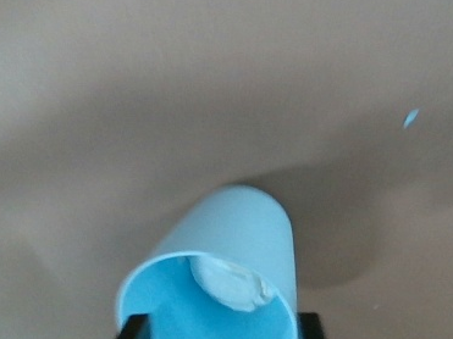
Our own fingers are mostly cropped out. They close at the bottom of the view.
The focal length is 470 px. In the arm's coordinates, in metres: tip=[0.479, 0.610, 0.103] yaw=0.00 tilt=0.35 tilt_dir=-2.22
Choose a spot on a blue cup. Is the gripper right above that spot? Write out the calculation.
Blue cup: pixel (246, 335)
Where the gripper would land: (270, 210)
Error right in the picture: about 0.001 m
Error up in the picture: about -0.029 m
Picture right, in the arm's axes = (cos(yaw), sin(yaw)) = (cos(0.00), sin(0.00)) = (1.000, 0.000)
Picture up, in the arm's axes = (-sin(yaw), cos(yaw)) = (0.000, 1.000)
Move = error right * picture right + error up * picture up = 0.001 * (1.000, 0.000) + (-0.029) * (0.000, 1.000) = (0.001, -0.029) m
New position = tip + move = (0.479, 0.610) + (0.001, -0.029) = (0.480, 0.581) m
Distance to move = sqrt(0.001^2 + (-0.029)^2) = 0.029 m
Lined up (within 0.02 m)? 0.029 >= 0.02, so no
